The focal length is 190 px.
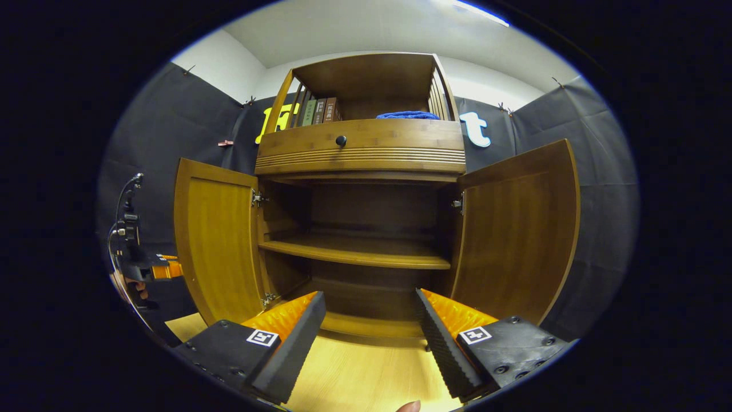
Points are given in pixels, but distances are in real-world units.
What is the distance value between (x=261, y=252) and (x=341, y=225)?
383mm

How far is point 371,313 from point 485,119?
4.585 ft

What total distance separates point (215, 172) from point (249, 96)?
1199 mm

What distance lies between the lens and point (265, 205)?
49.9 cm

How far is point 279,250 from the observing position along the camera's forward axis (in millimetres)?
445

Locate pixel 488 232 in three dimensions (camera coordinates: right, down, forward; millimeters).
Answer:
(195, 39, 249)

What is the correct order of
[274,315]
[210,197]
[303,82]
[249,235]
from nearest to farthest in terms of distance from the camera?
[274,315] → [210,197] → [249,235] → [303,82]

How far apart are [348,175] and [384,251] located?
25.9cm

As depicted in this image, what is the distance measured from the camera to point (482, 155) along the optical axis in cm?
89.0

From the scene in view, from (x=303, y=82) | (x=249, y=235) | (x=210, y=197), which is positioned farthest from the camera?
(x=303, y=82)

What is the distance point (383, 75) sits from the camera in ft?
1.932

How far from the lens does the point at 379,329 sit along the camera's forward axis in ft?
1.520

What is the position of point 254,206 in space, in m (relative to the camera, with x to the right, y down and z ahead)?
(-0.319, -0.014, 0.451)

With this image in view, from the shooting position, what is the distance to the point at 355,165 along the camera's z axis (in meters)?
0.402

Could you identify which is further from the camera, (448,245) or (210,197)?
(448,245)

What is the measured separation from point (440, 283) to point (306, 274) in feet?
1.943

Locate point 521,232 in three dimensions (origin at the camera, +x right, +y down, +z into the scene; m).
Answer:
(0.189, 0.030, 0.166)

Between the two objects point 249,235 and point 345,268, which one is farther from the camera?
point 345,268

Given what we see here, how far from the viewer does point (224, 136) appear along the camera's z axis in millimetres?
852

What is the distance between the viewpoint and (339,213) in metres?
0.794

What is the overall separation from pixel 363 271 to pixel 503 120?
1.433 meters

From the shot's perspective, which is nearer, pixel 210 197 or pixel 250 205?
pixel 210 197

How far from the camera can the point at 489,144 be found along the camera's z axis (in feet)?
2.910
